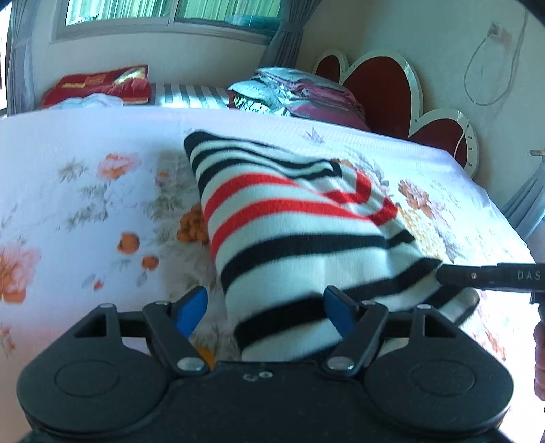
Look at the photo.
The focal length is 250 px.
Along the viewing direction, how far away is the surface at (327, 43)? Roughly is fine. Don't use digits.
one thousand four hundred ninety-eight millimetres
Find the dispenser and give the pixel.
dispenser not visible
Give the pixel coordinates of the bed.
(85, 143)
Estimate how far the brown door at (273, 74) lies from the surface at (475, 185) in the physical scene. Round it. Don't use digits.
no brown door in view
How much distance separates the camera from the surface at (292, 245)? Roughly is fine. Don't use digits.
one hundred sixty-one millimetres
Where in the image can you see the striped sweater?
(290, 232)
